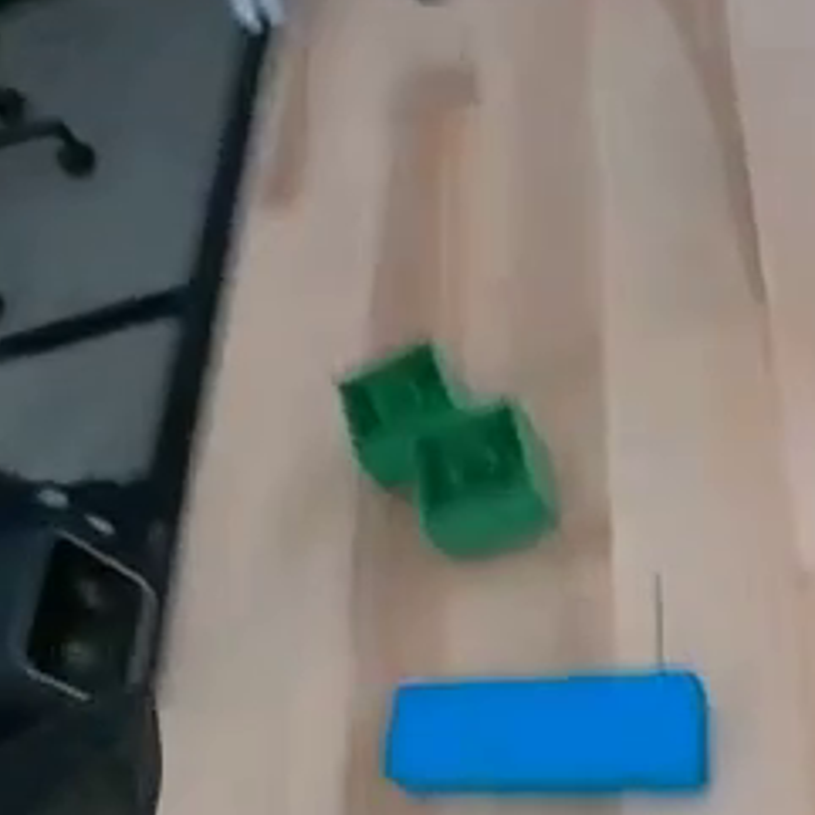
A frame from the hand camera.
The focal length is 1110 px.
Q1. Let's figure out how wide the blue bar block @ [600, 732] is. (in inches)
A1. Approximately 1.0 in.

Q2. real length of the blue bar block @ [600, 732]? (in inches)
A2. close to 3.0 in

Q3. The blue bar block @ [600, 732] is how far from the camera? (in inches)
A3. I'd estimate 9.6 in.

